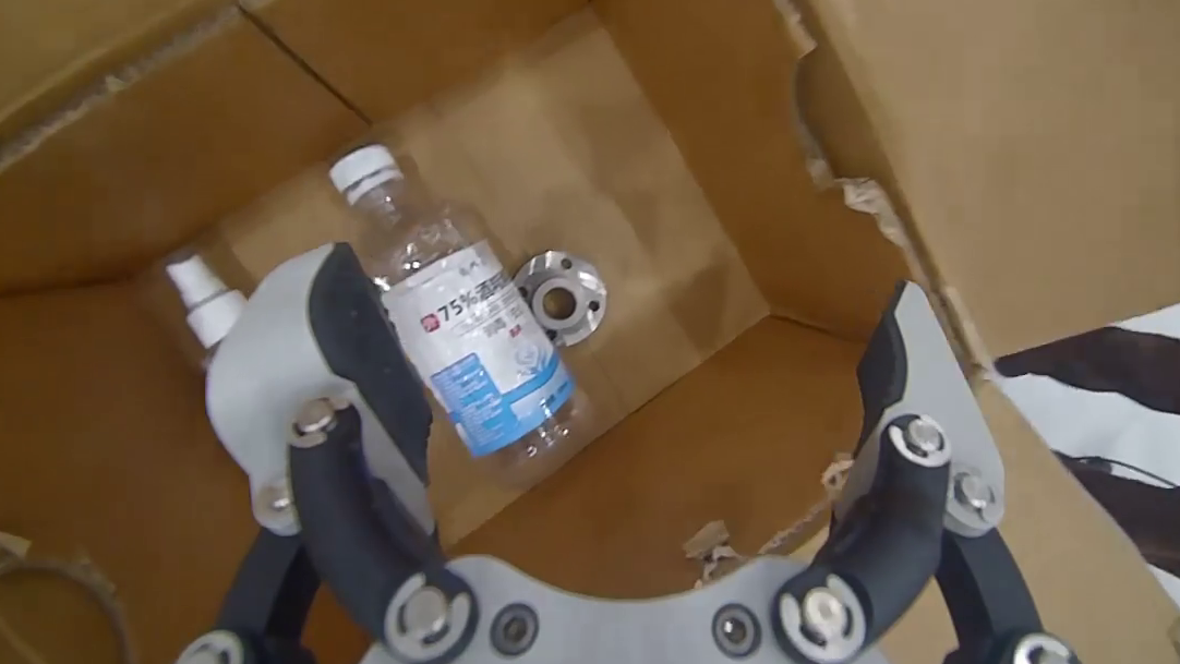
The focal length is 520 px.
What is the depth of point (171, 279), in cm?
25.4
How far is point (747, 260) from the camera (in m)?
0.333
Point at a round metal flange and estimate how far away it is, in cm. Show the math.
Location: (565, 291)
Edges: (542, 253), (588, 335)
Size in pixels = sqrt((588 - 542)^2 + (335 - 253)^2) = 94 px
Real size ≈ 5.6 cm
Distance = focal length * real size / size in pixels = 520 * 5.6 / 94 = 31.0 cm
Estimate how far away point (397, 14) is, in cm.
18.4
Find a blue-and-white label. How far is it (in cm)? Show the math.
Location: (468, 330)
Edges: (426, 266), (530, 430)
Size in pixels = sqrt((530 - 426)^2 + (430 - 266)^2) = 194 px
Real size ≈ 9.1 cm
Distance = focal length * real size / size in pixels = 520 * 9.1 / 194 = 24.4 cm
